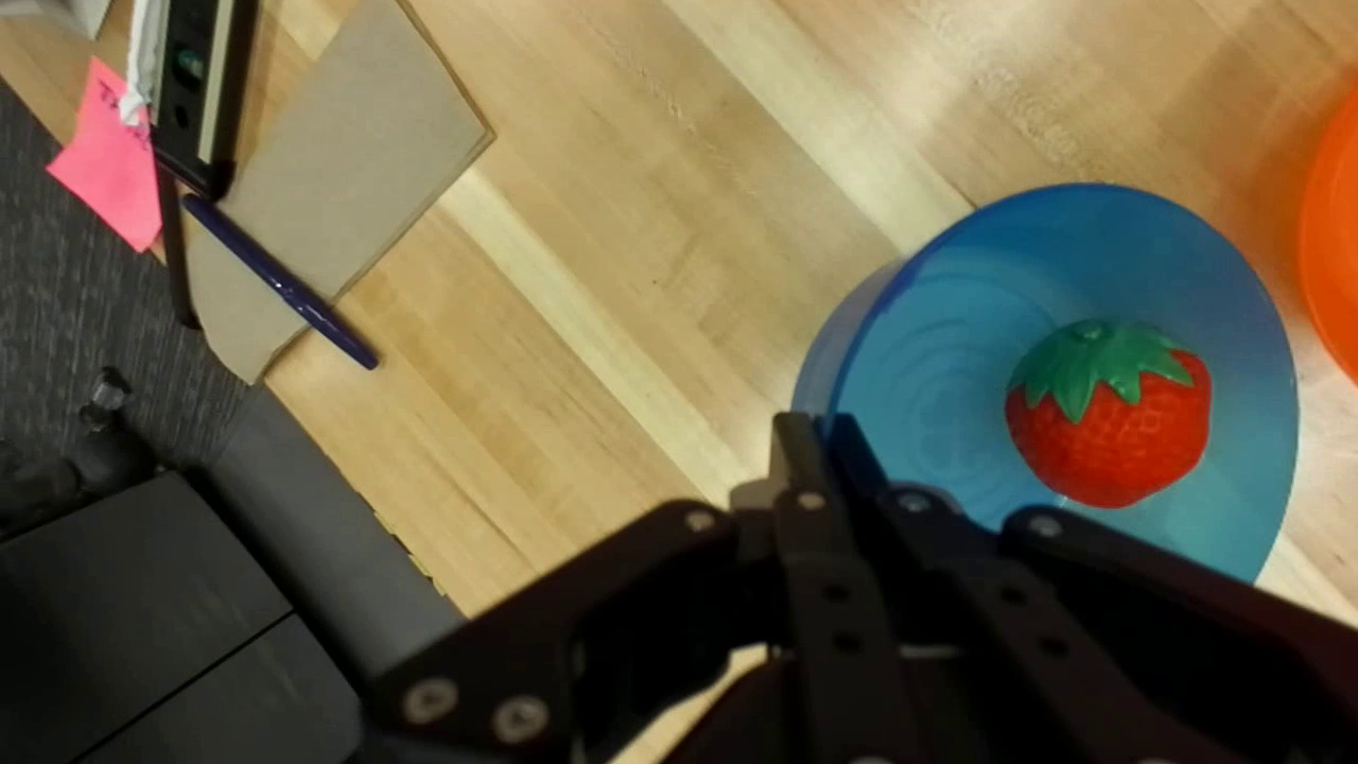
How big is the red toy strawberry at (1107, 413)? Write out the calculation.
Physical size ≈ 4.5 cm
Edge pixels: (1099, 507), (1116, 320)
Size in the image = √((1116 - 1099)² + (507 - 320)²) = 188 px
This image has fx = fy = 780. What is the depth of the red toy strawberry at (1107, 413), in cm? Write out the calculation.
Depth = focal length · physical size / size in the image = 780 · 4.5 / 188 = 18.7 cm
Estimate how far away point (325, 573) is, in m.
1.724
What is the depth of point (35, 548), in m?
1.417
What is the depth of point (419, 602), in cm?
162.4
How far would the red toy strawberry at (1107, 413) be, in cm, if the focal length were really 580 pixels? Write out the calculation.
Depth = focal length · physical size / size in the image = 580 · 4.5 / 188 = 13.9 cm
